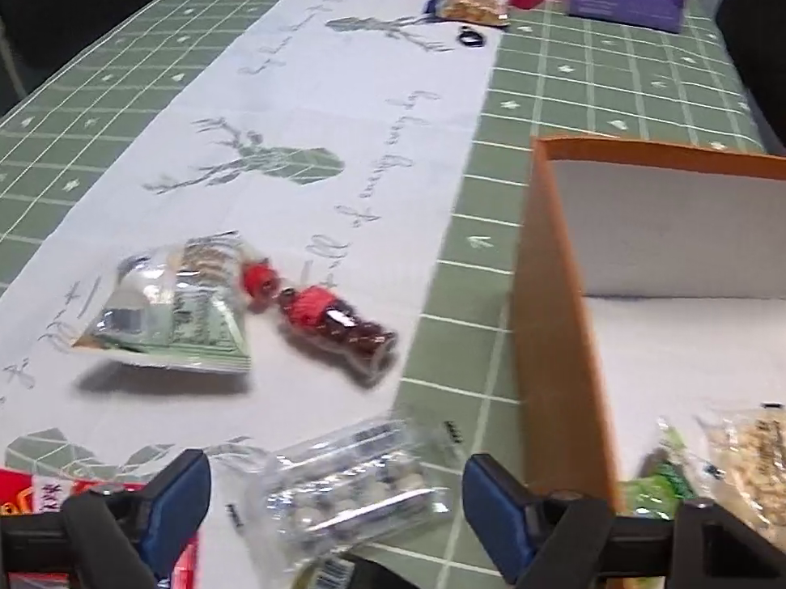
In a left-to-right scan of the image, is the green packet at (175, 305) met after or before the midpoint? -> before
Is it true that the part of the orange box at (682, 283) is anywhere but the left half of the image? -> yes
